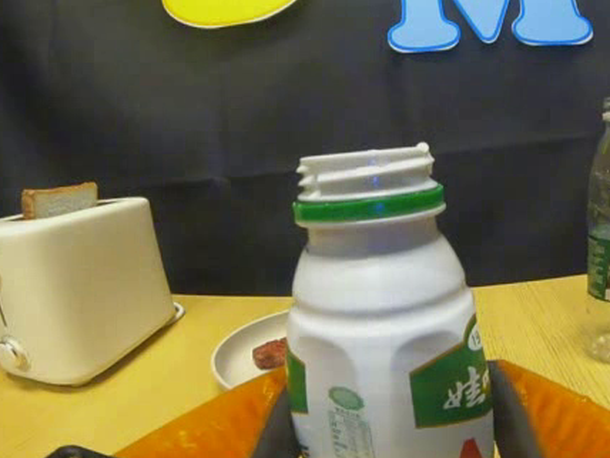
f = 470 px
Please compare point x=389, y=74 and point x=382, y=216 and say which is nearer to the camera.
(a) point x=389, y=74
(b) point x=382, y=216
(b)
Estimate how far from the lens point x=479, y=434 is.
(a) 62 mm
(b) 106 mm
(b)
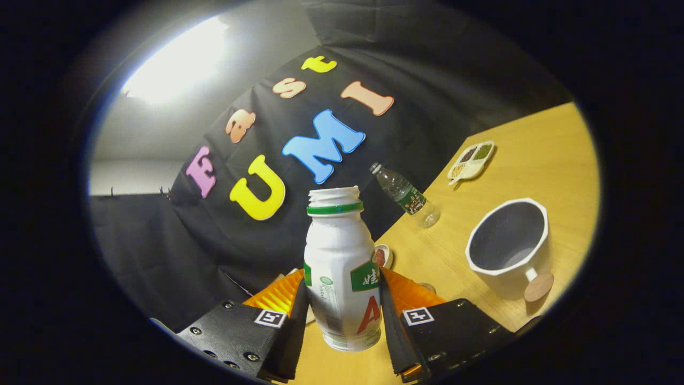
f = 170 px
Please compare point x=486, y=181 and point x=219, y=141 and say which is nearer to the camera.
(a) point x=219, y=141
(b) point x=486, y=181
(b)
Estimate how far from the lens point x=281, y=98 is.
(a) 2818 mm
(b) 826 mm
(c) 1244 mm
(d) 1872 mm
(b)
